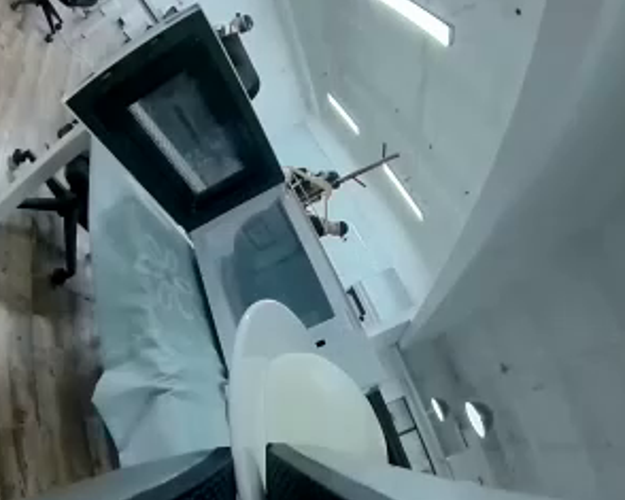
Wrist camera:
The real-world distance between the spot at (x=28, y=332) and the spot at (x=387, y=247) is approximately 539.7 cm.
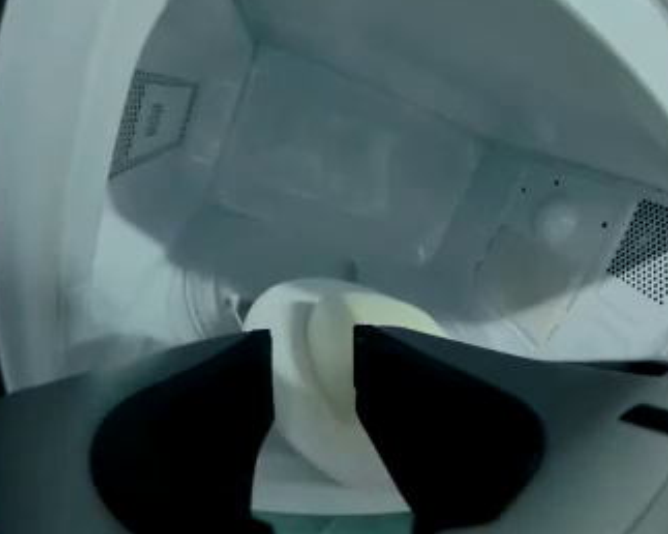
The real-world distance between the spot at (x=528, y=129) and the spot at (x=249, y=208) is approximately 27.3 cm.
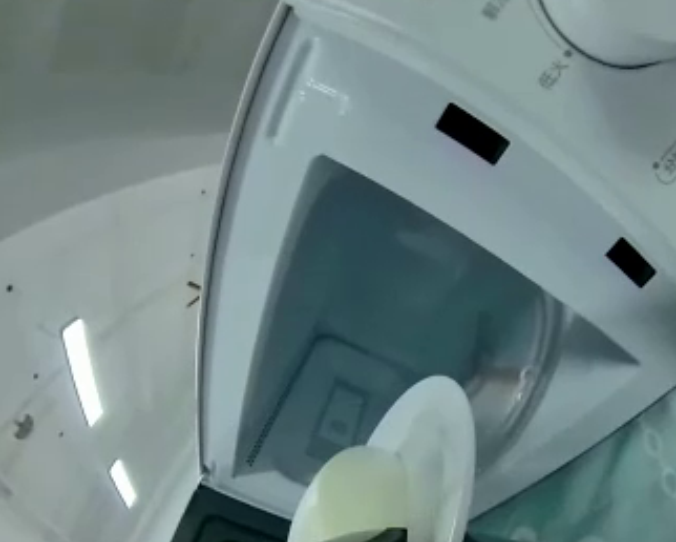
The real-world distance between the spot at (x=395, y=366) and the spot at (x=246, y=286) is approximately 34.8 cm.
